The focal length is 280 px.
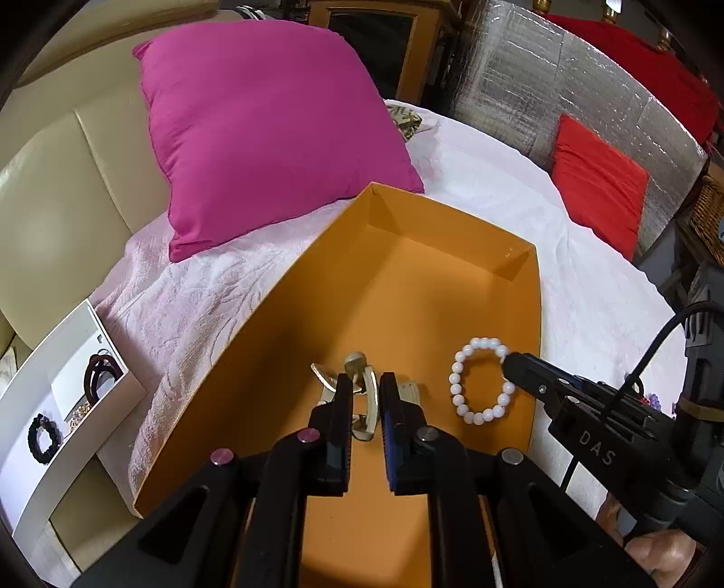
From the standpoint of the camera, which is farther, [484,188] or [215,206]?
[484,188]

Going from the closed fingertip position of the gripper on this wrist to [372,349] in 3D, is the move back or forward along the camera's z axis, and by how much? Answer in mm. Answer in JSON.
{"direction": "forward", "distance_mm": 102}

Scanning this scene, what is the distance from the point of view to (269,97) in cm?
23.0

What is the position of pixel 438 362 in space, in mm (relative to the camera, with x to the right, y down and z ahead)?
(67, 45, 232)

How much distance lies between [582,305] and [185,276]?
0.523m

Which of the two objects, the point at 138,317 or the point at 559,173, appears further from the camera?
the point at 559,173

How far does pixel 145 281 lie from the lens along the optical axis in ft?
0.804

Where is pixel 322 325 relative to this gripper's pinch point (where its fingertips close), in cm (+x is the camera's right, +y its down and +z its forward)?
(-3.3, -2.1, 10.9)

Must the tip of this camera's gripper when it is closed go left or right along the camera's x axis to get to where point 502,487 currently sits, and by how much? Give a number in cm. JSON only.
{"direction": "right", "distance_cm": 3.5}

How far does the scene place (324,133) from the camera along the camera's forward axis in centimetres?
28.3

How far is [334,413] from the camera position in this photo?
8.8 centimetres

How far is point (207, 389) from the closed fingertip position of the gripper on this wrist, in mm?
98

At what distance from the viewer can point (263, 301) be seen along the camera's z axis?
0.598ft

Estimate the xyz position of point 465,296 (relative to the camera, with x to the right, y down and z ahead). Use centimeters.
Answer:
(11.1, -1.6, 28.2)

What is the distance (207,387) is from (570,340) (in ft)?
1.240

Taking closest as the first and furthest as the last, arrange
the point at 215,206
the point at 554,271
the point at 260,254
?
1. the point at 215,206
2. the point at 260,254
3. the point at 554,271

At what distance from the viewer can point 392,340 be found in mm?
240

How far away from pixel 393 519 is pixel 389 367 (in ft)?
0.399

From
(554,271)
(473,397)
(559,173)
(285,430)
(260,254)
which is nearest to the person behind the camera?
(285,430)

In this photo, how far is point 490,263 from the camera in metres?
0.304

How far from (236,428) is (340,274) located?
17.5cm

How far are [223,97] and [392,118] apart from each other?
286mm

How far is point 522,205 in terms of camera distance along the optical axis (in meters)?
0.454

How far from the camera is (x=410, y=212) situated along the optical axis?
0.997 ft

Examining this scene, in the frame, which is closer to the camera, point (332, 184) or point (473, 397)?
point (473, 397)

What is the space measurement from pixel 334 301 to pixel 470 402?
0.492ft

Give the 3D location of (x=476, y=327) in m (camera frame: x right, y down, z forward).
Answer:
(0.114, 0.017, 0.259)
